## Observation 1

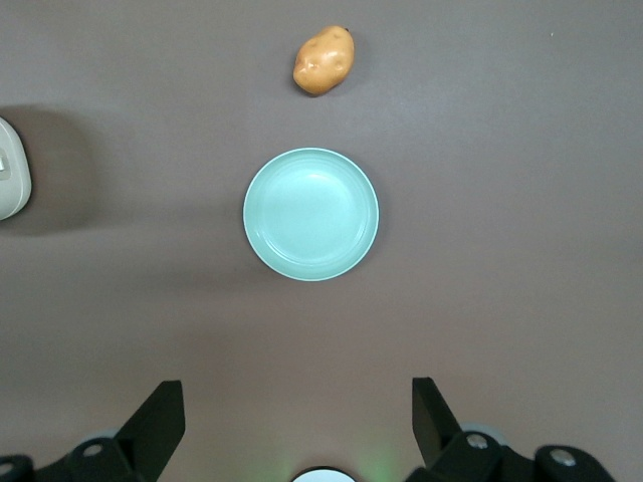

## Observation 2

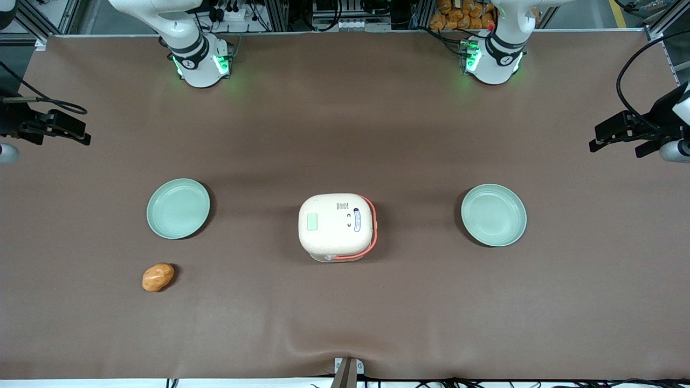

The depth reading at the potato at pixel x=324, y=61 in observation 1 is 0.490 meters.
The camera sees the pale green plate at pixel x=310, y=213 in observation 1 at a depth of 0.571 meters.
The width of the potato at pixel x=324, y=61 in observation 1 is 0.091 meters.
